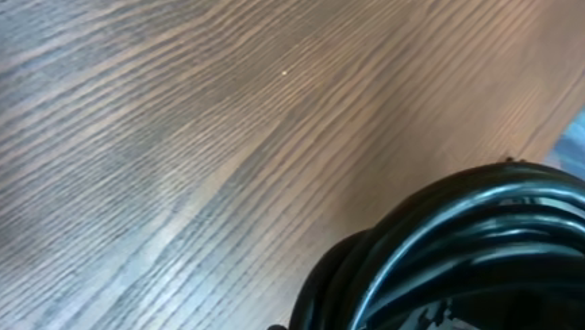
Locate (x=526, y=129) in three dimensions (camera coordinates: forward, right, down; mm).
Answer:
(471, 259, -40)

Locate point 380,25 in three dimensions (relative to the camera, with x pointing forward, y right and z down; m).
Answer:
(0.300, 0.060, -0.094)

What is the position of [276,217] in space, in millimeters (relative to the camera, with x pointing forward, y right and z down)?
(280, -10, 33)

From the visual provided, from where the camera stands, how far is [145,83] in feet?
0.70

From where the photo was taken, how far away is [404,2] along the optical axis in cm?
31.0

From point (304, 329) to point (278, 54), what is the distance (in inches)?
7.65

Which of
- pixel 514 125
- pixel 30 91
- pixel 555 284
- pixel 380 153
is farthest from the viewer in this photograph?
pixel 514 125

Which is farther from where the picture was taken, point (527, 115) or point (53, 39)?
point (527, 115)

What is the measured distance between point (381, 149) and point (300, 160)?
0.08 meters

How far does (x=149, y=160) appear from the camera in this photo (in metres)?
0.22

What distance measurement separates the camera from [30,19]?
0.600 ft

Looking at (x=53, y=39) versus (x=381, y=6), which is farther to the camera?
(x=381, y=6)

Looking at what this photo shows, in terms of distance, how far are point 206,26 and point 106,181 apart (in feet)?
0.29

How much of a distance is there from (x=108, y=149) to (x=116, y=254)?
53 millimetres

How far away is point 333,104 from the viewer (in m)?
0.29

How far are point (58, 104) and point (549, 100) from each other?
498mm

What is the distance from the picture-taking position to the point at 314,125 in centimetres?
28.3

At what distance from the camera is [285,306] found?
0.30m

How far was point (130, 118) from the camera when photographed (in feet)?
0.70

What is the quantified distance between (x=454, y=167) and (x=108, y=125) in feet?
0.99

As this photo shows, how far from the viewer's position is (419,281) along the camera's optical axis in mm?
90

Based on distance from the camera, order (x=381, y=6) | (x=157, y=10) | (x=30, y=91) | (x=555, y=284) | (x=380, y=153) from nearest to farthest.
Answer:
(x=555, y=284), (x=30, y=91), (x=157, y=10), (x=381, y=6), (x=380, y=153)

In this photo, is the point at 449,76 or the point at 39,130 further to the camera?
the point at 449,76
